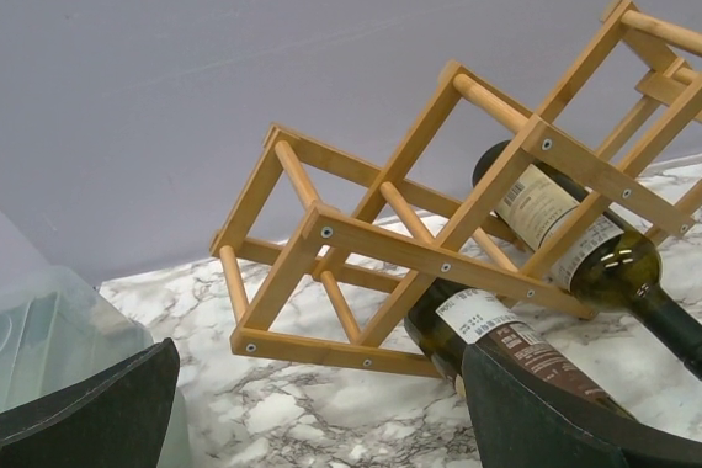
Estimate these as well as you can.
How far would the fingers have to move in a straight line to touch the wine rack at pixel <691, 94>?
~34.4 cm

Tell me the sideways offset of the bottle at pixel <610, 270> relative to the end effector.
22.5 cm right

how far till the fingertips are even with the bottle at pixel <610, 270>
~18.2 cm

